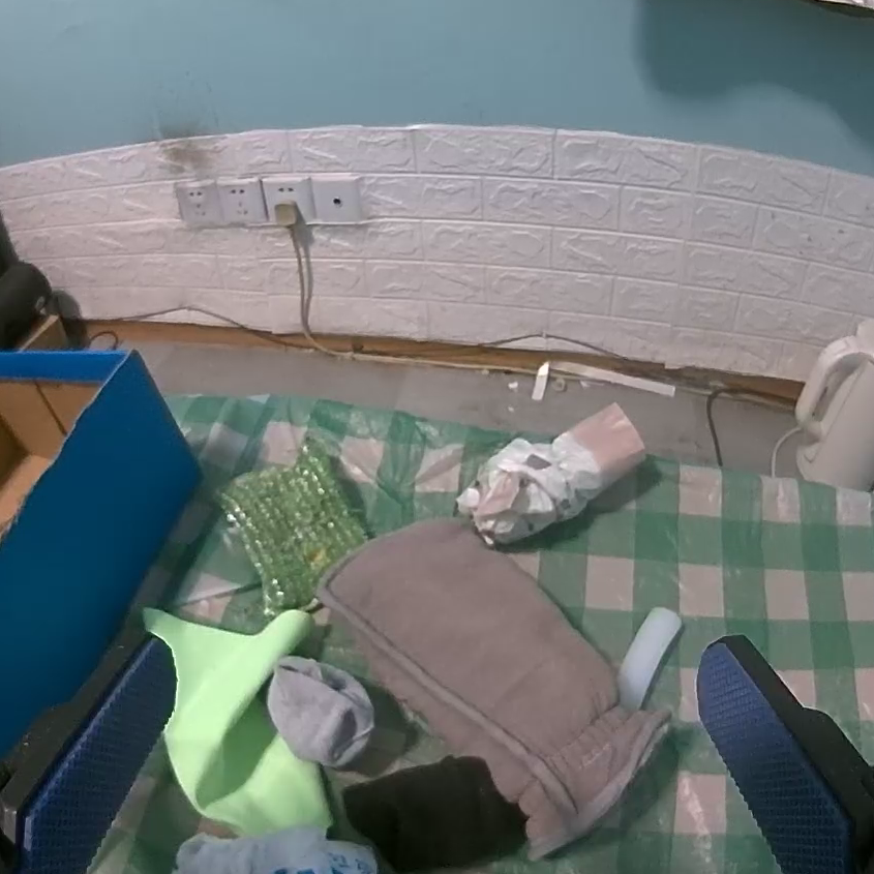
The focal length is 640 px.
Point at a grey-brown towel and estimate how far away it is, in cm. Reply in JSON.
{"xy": [458, 634], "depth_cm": 31.4}
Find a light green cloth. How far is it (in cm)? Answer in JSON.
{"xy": [240, 775], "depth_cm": 29.2}
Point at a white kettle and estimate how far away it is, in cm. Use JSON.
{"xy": [854, 405], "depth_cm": 72.6}
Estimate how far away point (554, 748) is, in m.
0.262
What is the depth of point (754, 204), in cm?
75.0
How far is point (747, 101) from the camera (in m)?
0.648
